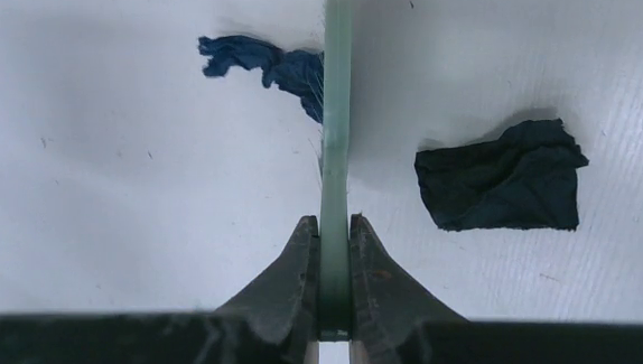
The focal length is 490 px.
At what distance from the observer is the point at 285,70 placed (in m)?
0.300

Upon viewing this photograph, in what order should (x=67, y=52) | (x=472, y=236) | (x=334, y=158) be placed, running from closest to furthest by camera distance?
1. (x=334, y=158)
2. (x=472, y=236)
3. (x=67, y=52)

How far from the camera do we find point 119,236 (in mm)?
430

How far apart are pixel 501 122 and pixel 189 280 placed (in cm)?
27.7

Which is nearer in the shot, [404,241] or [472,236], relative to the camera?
[472,236]

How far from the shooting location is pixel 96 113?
399mm

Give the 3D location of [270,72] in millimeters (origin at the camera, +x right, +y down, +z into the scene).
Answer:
(-33, -71, 306)

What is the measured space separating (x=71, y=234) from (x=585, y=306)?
1.416 feet

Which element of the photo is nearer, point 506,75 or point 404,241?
point 506,75

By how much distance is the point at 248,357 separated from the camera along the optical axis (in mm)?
33

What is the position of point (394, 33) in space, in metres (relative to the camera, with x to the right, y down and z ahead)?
(0.040, -0.084, 0.264)

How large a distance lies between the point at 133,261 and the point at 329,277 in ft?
1.193

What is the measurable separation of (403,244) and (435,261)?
0.85 inches

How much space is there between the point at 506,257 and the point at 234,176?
0.626 ft

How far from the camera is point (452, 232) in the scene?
284mm

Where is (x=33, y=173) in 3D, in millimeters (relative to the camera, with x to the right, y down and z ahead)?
(-275, -9, 465)

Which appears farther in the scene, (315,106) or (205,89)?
(205,89)

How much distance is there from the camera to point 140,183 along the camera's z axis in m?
0.397

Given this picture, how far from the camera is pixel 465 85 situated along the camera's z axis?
255 mm

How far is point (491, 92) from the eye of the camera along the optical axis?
0.822 feet

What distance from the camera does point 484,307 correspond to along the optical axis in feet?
0.946

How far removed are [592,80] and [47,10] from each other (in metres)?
0.401

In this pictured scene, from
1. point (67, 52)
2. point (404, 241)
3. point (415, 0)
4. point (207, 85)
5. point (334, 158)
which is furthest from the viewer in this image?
point (67, 52)
